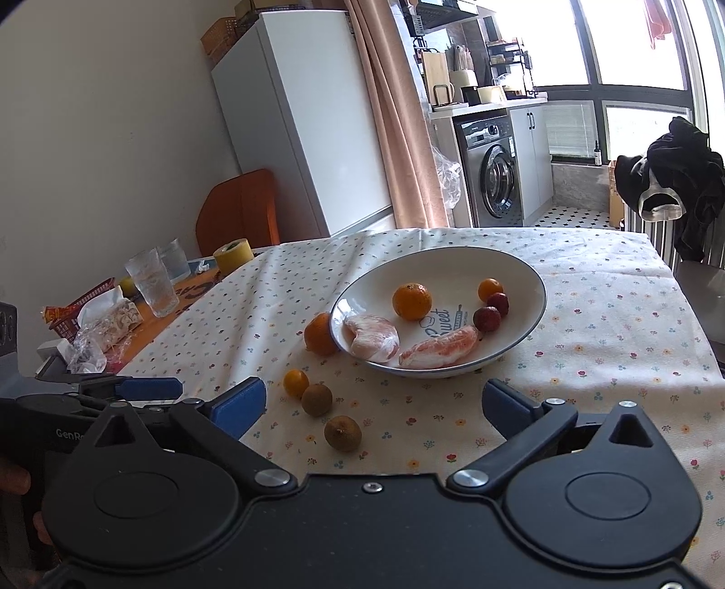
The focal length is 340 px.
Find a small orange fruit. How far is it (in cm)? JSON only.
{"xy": [411, 299], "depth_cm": 33.1}
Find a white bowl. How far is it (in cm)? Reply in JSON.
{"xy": [451, 272], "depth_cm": 37.9}
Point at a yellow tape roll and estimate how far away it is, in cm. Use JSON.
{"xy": [235, 254], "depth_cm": 63.6}
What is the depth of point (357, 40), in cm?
101.5
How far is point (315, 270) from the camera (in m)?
0.54
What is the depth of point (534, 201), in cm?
218.0
